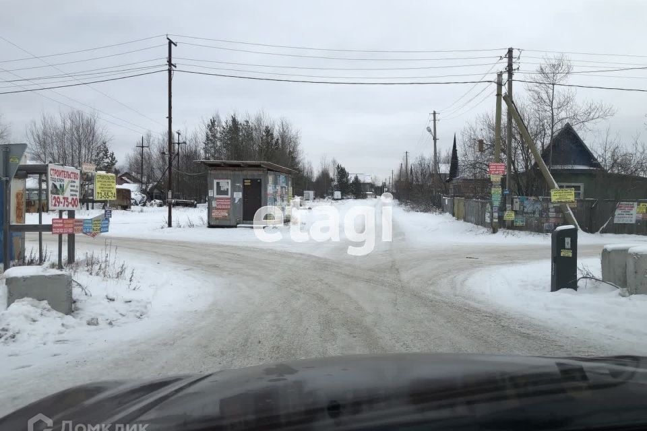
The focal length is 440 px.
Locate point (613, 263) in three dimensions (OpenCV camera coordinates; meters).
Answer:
(5.20, 0.86, 7.87)

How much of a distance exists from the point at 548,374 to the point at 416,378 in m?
0.69

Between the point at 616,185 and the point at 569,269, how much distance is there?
16424 millimetres

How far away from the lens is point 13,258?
9.54m

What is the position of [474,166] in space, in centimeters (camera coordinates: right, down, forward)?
(893, -292, 2591)

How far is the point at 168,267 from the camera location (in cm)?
1116

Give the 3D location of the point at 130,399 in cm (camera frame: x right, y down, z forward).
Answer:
(-103, 98, 234)

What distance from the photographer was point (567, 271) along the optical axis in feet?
26.6

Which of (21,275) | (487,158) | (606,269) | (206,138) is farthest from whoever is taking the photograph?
(206,138)

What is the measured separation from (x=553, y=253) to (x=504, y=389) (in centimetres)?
695

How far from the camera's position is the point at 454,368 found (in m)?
2.62

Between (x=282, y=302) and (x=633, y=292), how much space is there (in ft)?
19.1

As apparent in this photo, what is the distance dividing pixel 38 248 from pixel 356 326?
473 inches

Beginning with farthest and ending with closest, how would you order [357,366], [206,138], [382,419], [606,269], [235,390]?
[206,138]
[606,269]
[357,366]
[235,390]
[382,419]

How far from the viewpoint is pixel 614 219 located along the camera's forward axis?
21.1 metres

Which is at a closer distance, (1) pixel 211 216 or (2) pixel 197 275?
(2) pixel 197 275

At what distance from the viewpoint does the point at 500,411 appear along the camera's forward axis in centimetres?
182

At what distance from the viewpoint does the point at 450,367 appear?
2.64m

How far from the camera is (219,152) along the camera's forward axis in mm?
55000

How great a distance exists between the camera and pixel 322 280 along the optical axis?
382 inches

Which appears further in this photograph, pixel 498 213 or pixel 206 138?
pixel 206 138

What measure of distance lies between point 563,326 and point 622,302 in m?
1.53

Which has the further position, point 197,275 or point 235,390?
point 197,275
